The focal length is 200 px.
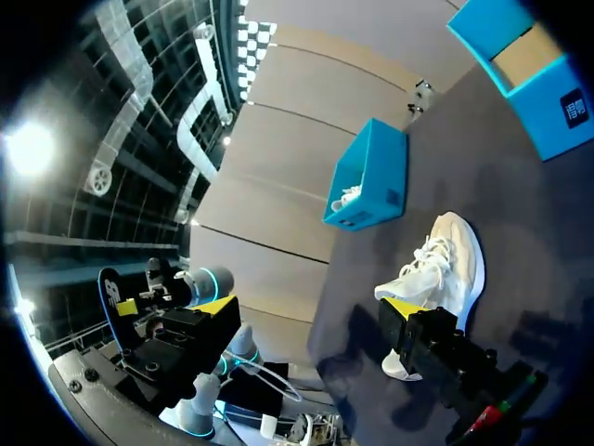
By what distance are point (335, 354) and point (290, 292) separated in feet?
4.34

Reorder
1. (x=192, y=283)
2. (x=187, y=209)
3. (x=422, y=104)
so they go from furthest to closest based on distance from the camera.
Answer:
(x=187, y=209), (x=422, y=104), (x=192, y=283)

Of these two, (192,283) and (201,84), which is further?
(201,84)

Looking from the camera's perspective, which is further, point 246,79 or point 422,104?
point 246,79

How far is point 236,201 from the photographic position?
5.909ft

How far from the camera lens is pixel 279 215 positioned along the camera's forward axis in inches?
73.89

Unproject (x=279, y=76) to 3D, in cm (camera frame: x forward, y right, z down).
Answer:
(165.9, -33.2, -166.9)

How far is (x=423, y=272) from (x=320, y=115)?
6.825 feet

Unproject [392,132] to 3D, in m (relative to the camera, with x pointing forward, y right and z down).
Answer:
(0.542, 0.268, -0.313)

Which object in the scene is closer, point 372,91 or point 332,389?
point 332,389

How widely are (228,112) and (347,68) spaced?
6.12 m

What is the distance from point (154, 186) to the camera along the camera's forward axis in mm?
4666

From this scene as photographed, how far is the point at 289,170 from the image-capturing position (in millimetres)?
1964

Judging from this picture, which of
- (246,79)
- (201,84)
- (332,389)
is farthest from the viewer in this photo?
(246,79)

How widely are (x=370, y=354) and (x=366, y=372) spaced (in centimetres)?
5.4

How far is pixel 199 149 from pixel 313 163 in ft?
18.78

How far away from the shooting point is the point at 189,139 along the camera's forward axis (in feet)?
16.53

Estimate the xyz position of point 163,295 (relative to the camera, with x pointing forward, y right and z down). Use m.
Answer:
(0.283, -0.282, 0.130)

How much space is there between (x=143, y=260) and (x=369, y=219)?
7.68m

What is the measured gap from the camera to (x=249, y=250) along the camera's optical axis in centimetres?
173.9

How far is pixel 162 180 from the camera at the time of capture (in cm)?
496.2

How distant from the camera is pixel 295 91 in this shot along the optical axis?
174.1 cm

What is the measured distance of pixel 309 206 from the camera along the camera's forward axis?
1.98m
